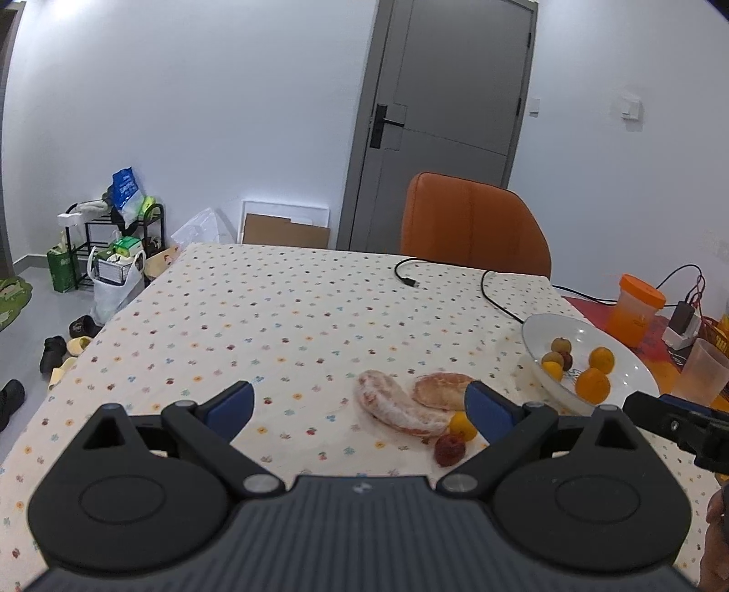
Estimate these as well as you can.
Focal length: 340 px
Operator: What's the distance from my viewpoint to the table located at (296, 319)? I need it in meters. No need to be exact.
Robot: 0.4 m.
Operator: Which lies at the greater depth: the surface at (89, 171) or the surface at (152, 318)?
Robot: The surface at (89, 171).
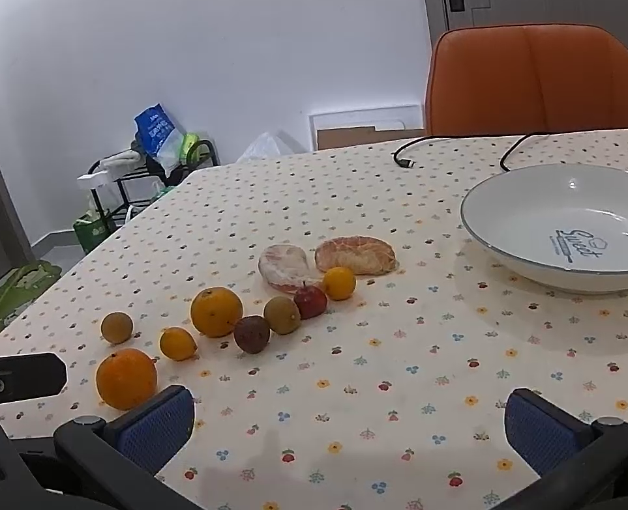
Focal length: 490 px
Operator: What's the distance from my viewpoint to the counter located at (398, 365)? I need it in meters. No need to be exact.
Robot: 0.3 m.
Operator: Which lies at the greater depth: the orange chair located at (541, 81) or the white bowl located at (582, 234)?
Robot: The orange chair.
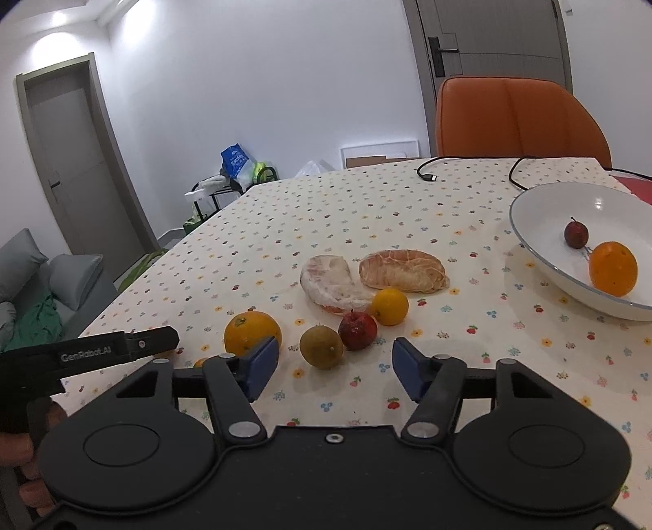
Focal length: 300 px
Operator: What's the distance from my viewpoint to the small dark red fruit located at (576, 233)? I need it in meters. No need to be exact.
Robot: 0.2 m.
Operator: Which lies at the greater depth: the orange chair located at (518, 118) or the surface at (141, 153)?
Robot: The surface at (141, 153).
